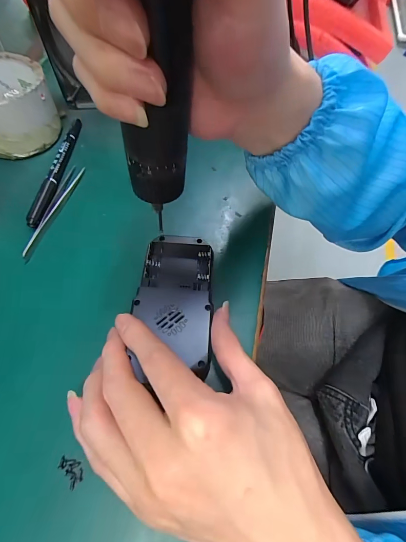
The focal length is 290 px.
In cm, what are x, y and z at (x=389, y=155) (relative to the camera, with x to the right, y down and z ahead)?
(13.8, -8.6, 21.7)

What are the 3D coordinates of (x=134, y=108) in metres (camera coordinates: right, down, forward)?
(-0.028, -0.066, 0.120)

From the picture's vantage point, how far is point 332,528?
13.8 cm

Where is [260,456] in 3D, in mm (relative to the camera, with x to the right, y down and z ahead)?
(27, 86, 136)

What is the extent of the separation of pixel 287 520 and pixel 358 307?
0.989 feet

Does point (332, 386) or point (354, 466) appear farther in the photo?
point (332, 386)

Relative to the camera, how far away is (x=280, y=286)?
41.0 cm

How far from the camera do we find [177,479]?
127 mm

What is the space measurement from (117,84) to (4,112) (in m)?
0.206

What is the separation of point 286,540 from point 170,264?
17.4cm

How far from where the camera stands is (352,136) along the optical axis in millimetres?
171

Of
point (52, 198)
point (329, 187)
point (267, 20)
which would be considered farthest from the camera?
point (52, 198)

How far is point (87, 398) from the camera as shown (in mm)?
165

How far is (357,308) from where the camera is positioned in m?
0.379

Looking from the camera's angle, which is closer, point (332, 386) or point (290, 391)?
point (332, 386)

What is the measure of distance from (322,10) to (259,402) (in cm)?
48.6

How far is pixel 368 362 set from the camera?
33.7 centimetres

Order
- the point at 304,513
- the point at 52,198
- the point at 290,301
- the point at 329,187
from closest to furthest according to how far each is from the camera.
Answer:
1. the point at 304,513
2. the point at 329,187
3. the point at 52,198
4. the point at 290,301

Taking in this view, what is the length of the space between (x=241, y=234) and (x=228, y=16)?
0.579 ft

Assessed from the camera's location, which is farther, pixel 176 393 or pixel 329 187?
pixel 329 187

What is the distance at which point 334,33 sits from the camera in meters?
0.394

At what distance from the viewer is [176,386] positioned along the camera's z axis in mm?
143

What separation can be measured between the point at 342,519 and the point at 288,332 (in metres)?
0.231
